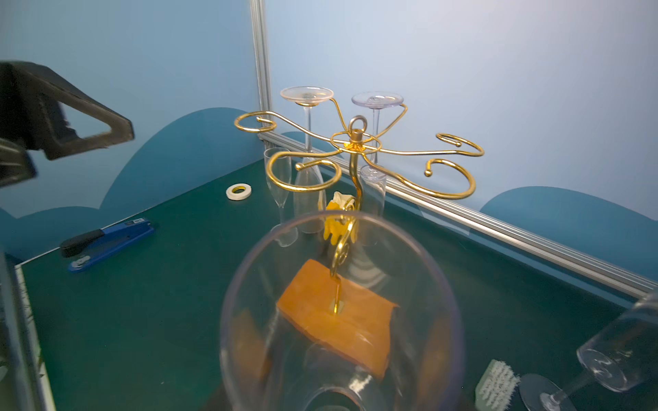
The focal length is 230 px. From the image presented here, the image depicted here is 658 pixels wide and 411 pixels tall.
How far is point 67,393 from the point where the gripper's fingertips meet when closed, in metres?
0.482

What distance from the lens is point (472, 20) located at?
1.489 feet

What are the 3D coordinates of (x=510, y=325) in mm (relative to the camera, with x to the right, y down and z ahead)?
(331, 240, 426)

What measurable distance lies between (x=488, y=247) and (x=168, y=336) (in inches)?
27.80

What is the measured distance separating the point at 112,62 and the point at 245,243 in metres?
0.504

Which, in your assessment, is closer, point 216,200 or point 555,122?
point 555,122

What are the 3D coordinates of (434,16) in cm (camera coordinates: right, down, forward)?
(22.0, -33.8, 48.8)

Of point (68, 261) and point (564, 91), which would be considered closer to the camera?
point (564, 91)

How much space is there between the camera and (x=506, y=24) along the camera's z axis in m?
0.427

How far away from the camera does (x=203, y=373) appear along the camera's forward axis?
13.61 inches

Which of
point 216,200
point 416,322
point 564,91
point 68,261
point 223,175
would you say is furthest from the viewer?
point 223,175

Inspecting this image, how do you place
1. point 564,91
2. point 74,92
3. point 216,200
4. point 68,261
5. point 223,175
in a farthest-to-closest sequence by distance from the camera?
1. point 223,175
2. point 216,200
3. point 68,261
4. point 564,91
5. point 74,92

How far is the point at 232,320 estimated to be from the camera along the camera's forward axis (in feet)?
0.205

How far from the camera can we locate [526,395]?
13.35 inches

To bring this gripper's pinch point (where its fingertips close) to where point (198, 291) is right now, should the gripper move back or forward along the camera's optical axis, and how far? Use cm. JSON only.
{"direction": "forward", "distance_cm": 35.8}

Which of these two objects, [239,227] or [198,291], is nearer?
[198,291]

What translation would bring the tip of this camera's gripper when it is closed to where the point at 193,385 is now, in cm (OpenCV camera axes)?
(-19.8, 21.9, 23.9)

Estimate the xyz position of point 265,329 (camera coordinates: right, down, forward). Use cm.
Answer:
(-2.3, 4.8, 8.3)

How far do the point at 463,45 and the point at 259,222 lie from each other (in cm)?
60.9

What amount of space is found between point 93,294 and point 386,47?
31.16 inches

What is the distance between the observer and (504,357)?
381mm

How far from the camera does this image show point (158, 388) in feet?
1.082

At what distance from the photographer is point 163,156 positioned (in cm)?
69.1

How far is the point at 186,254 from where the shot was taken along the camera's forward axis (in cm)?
52.2

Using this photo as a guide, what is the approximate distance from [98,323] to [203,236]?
0.221m

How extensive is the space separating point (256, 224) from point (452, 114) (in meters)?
0.549

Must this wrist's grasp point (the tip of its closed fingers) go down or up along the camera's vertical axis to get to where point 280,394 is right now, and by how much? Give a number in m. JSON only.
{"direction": "down", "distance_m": 0.023}
